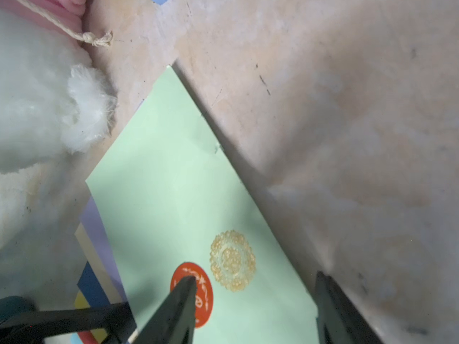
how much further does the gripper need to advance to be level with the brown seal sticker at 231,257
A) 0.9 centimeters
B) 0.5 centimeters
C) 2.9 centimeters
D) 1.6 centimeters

C)

